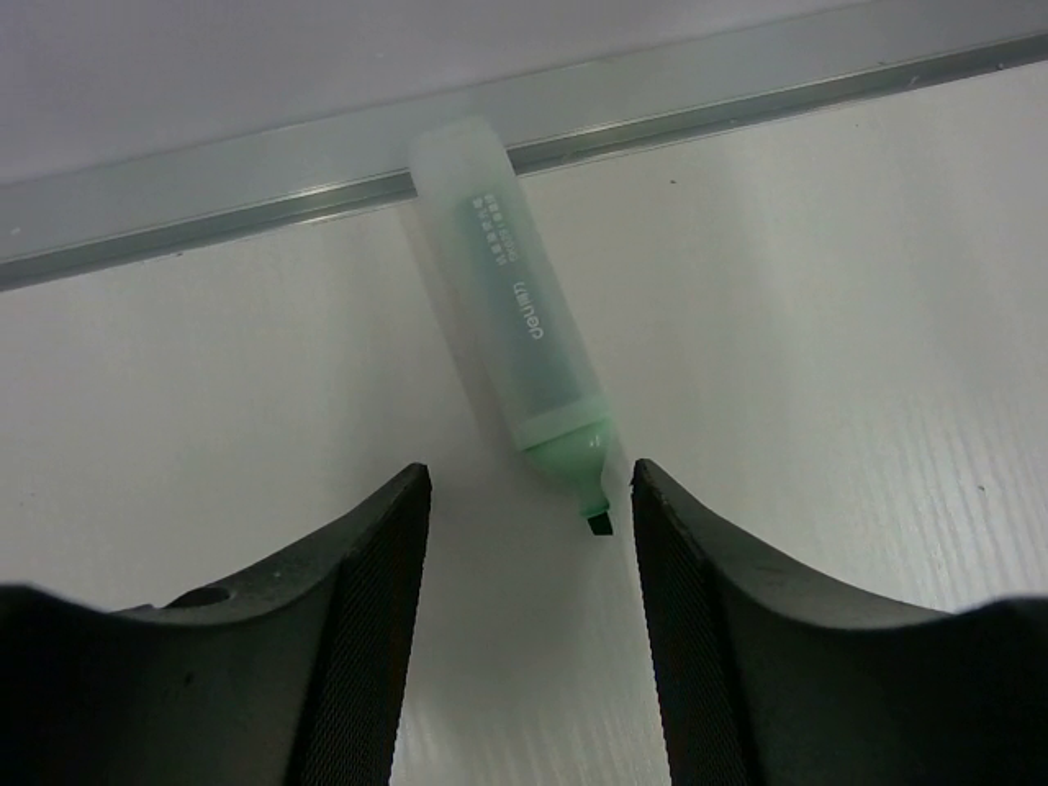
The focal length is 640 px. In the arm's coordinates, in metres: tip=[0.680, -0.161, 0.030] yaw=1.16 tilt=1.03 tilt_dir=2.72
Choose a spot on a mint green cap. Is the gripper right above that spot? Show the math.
Mint green cap: at (573, 457)
Spot straight below the gripper: (525, 477)
Error right in the picture ≈ 0.011 m
Error up in the picture ≈ 0.005 m
Picture right, in the arm's axes = (cos(yaw), sin(yaw)) = (cos(1.16), sin(1.16)) = (0.399, 0.917)
Picture up, in the arm's axes = (-sin(yaw), cos(yaw)) = (-0.917, 0.399)
Move = error right × picture right + error up × picture up = 0.011 × (0.399, 0.917) + 0.005 × (-0.917, 0.399) = (0.000, 0.012) m
New position = tip + move = (0.680, -0.161) + (0.000, 0.012) = (0.680, -0.149) m
Length of the move = √(0.000² + 0.012²) = 0.012 m
Lined up (within 0.02 m)? 0.012 < 0.02, so yes
